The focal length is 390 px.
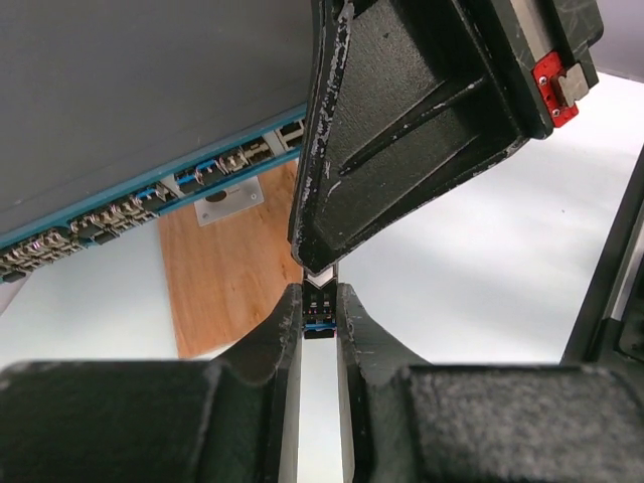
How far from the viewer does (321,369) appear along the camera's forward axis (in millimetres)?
470

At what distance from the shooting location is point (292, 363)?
0.080m

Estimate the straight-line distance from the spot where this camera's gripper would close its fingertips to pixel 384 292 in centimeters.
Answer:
34.9

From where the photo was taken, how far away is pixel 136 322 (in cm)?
53.4

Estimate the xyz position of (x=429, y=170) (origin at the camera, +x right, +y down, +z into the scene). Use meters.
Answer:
(0.034, -0.024, 0.128)

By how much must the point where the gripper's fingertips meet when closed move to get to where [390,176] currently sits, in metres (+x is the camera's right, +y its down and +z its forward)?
(0.023, -0.040, -0.022)

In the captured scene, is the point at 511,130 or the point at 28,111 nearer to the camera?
the point at 511,130

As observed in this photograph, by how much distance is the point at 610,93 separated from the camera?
522mm

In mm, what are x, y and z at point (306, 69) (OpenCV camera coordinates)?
(-11, -100, 224)

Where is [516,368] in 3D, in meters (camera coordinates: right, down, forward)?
(0.017, 0.011, 0.034)

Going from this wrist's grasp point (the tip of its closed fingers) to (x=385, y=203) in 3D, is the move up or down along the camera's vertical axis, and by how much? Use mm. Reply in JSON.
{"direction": "up", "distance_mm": 31}

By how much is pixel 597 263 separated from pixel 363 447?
50.4 cm

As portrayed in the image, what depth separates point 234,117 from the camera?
22.3cm

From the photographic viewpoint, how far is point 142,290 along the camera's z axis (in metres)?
0.548

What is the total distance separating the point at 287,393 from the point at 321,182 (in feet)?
0.232

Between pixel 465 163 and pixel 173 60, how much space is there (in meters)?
0.208

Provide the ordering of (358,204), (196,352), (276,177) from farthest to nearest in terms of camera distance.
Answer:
(276,177)
(196,352)
(358,204)

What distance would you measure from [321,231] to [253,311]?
15.23 inches

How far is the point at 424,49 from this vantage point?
11.4 cm

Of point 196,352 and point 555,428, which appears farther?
point 196,352

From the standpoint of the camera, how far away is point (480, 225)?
49.4 cm

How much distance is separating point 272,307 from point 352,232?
37.8cm

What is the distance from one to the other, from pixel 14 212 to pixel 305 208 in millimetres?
209

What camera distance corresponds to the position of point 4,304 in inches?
22.92

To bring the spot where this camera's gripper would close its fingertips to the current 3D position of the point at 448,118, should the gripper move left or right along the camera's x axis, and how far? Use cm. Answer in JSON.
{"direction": "right", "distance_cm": 4.0}

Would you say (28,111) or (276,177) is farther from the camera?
(276,177)

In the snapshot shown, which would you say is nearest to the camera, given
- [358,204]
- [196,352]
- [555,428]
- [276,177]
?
[555,428]
